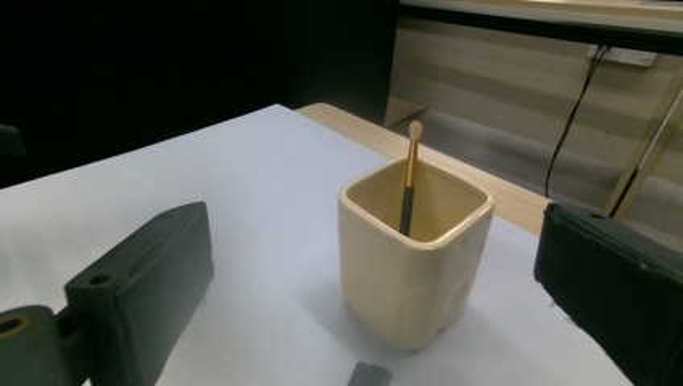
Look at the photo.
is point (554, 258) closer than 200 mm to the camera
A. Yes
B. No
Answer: A. Yes
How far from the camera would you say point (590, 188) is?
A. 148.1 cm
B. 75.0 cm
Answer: A. 148.1 cm
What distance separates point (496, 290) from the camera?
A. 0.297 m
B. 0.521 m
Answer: A. 0.297 m
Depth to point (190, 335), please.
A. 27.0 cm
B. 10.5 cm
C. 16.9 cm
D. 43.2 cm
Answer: A. 27.0 cm
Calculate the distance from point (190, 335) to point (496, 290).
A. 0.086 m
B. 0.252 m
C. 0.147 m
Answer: B. 0.252 m
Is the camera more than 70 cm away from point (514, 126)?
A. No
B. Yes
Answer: B. Yes
